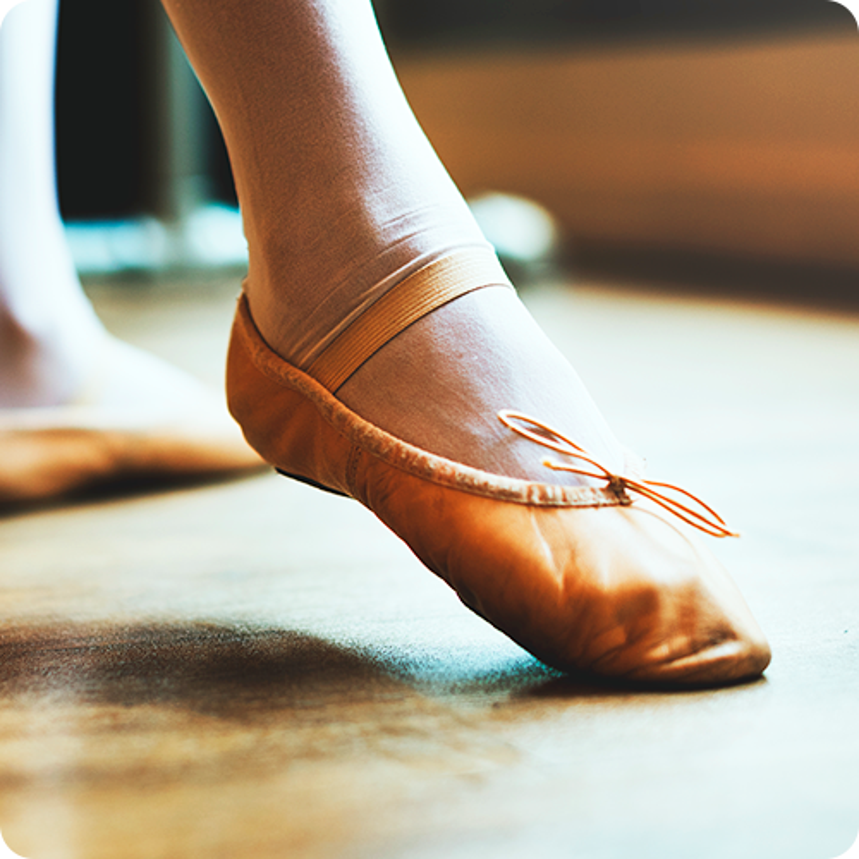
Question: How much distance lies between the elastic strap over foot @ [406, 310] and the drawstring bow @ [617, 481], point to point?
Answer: 9.8 centimeters

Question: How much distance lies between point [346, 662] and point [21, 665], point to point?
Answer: 10.9 centimeters

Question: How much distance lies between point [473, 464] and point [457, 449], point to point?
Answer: 0.8 centimeters

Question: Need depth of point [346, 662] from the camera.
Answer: 55.0 centimeters

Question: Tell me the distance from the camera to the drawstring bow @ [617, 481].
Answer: 54.1 centimeters

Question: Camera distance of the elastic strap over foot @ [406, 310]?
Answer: 57.5 centimeters

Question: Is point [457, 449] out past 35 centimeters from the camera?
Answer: yes

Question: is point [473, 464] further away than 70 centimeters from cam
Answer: no

